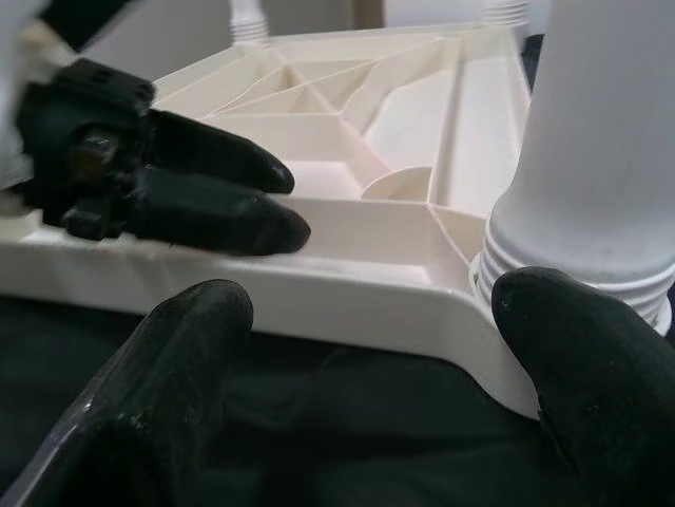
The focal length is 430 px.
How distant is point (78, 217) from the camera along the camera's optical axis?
128mm

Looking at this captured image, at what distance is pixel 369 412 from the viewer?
142 mm

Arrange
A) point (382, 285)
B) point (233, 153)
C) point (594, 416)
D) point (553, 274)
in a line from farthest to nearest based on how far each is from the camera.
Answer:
point (233, 153)
point (382, 285)
point (553, 274)
point (594, 416)

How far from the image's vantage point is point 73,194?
0.131m

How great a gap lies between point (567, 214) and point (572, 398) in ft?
0.136

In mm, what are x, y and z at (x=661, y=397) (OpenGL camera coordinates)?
(45, -21, -59)

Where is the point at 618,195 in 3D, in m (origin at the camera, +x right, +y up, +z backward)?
(0.057, 0.011, -0.086)

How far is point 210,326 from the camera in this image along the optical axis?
0.077 m

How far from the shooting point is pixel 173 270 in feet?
0.498

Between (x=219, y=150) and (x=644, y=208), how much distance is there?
0.161 m

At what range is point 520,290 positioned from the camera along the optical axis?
89 millimetres

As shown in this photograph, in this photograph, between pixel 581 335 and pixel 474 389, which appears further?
pixel 474 389

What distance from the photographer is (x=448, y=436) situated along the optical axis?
5.22 inches

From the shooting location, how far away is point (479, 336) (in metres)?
0.108

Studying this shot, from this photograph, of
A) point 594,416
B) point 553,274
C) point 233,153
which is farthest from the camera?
point 233,153

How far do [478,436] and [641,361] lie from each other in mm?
78

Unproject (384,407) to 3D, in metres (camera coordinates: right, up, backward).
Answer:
(0.016, -0.053, -0.143)

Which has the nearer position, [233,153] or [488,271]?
[488,271]

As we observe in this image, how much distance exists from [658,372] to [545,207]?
4.3 centimetres

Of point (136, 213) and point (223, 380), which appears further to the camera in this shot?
point (136, 213)

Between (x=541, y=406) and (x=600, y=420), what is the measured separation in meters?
0.033

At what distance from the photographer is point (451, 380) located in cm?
13.9
